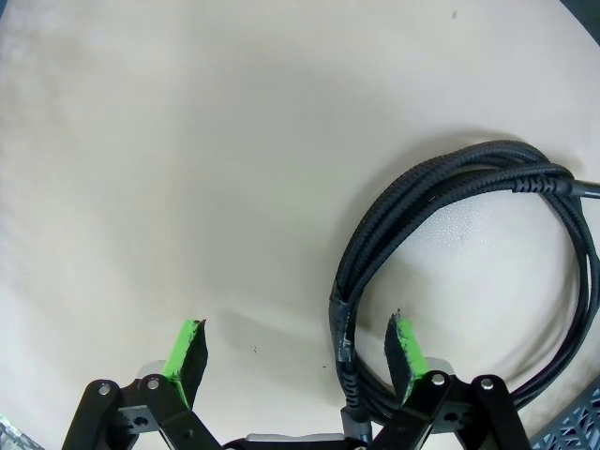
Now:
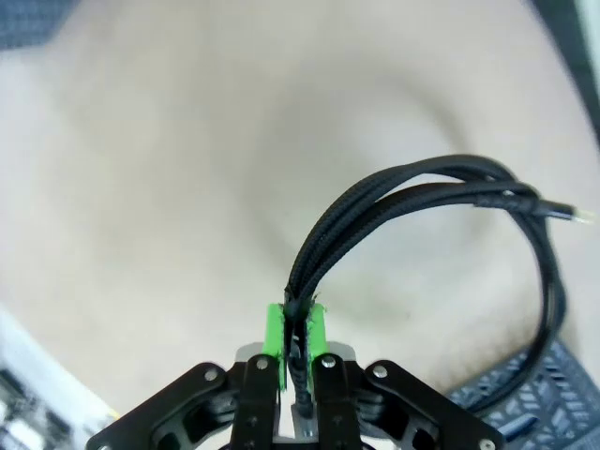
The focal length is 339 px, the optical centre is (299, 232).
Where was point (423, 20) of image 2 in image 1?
[326, 30]
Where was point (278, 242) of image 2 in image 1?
[265, 381]
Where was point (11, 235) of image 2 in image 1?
[30, 401]
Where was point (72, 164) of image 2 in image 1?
[40, 341]
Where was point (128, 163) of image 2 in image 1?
[82, 335]
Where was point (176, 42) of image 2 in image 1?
[55, 201]
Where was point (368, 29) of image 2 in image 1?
[252, 85]
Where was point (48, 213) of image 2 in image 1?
[46, 383]
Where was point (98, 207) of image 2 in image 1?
[81, 376]
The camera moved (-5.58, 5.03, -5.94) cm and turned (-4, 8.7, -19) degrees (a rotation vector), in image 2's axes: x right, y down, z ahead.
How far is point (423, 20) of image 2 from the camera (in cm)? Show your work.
Match in image 1: (326, 30)
Lens distortion: too large to triangulate
Depth ≈ 16.6 cm
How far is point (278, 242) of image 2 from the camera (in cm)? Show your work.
Match in image 1: (265, 381)
Lens distortion: too large to triangulate
Depth ≈ 23.6 cm
